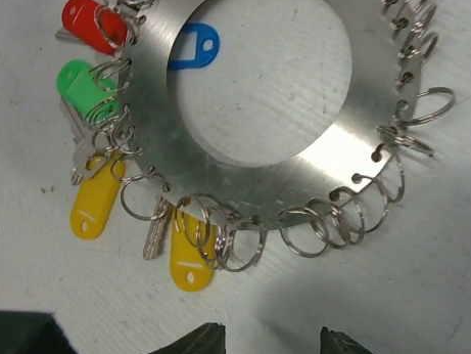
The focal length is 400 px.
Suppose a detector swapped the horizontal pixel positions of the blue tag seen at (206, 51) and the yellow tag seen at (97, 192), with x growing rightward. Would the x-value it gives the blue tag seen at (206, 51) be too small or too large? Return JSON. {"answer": "too small"}
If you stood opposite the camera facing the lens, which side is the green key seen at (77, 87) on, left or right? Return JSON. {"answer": "right"}
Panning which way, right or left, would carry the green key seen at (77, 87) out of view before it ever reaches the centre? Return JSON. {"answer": "right"}
